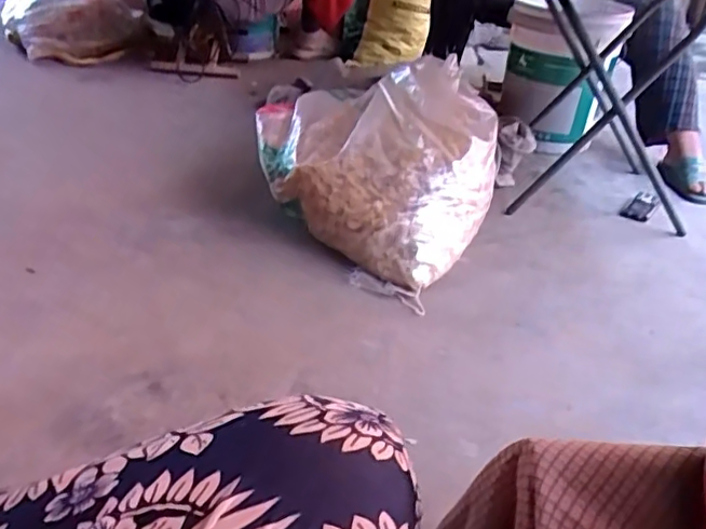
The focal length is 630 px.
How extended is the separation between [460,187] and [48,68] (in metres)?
1.743

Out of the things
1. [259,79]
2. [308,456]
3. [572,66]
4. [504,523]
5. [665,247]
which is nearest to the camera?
[308,456]

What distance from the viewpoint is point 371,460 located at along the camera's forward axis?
0.274m

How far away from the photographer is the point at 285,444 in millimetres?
274

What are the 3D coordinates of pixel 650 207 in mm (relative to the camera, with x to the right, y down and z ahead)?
(675, -129, 1437)

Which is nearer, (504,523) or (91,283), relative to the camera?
(504,523)

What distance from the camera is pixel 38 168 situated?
1.495 m

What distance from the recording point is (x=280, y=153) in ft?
4.062

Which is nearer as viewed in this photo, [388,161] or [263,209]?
[388,161]

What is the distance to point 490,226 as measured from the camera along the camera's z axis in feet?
4.384

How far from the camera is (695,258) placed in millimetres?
1249

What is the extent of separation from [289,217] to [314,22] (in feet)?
4.762

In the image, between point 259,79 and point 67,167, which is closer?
point 67,167

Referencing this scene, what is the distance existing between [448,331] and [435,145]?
15.52 inches

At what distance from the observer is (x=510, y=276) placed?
4.066ft

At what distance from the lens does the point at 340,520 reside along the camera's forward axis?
0.258m

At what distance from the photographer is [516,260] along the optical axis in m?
1.278

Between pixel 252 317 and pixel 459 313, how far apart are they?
13.78 inches

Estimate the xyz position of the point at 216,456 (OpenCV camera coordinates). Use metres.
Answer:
(-0.058, 0.081, 0.269)

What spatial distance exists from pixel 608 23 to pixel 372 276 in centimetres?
91.2

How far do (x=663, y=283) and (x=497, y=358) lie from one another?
43.4 cm

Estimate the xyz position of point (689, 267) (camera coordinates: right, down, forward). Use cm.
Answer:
(64.1, 0.5, 120.6)

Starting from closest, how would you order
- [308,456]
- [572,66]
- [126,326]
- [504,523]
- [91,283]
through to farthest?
[308,456]
[504,523]
[126,326]
[91,283]
[572,66]
